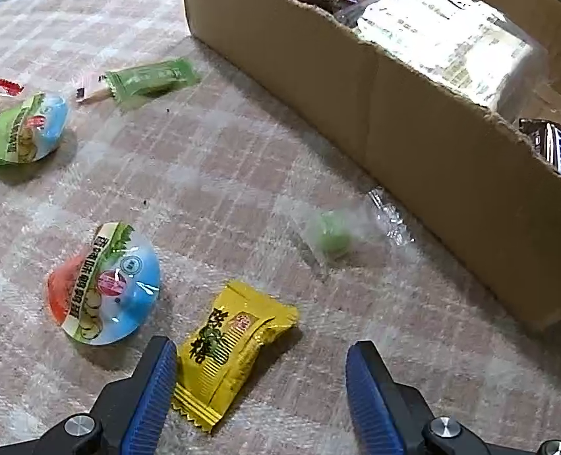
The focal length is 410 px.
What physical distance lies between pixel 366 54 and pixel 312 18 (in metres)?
0.026

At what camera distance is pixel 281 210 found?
0.158 metres

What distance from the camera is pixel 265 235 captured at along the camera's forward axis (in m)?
0.152

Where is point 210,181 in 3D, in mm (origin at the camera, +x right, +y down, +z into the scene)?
(-29, -19, 166)

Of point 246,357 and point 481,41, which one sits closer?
point 246,357

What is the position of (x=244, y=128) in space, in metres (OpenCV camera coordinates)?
(-0.016, -0.046, 0.183)

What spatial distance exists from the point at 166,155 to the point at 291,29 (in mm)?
76

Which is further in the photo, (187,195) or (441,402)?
(187,195)

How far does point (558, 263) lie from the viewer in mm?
102

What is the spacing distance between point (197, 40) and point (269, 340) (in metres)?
0.189

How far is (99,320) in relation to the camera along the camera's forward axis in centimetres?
11.4

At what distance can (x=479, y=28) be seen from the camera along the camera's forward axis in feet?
0.559

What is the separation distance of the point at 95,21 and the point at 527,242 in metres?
0.297

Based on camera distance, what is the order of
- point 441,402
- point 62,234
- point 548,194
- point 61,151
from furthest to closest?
point 61,151 > point 62,234 > point 441,402 > point 548,194

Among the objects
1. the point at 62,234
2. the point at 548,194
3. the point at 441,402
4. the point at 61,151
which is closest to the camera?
the point at 548,194

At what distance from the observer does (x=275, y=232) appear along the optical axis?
152mm

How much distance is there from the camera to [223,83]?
0.202 meters

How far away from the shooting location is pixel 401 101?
0.403 ft

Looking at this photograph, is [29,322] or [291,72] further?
[291,72]

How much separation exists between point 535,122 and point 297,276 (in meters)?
0.139

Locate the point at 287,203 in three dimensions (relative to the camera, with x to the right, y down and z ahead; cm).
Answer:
(0.3, -1.0, 16.0)

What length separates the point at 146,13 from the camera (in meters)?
0.252

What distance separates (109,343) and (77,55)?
7.94 inches
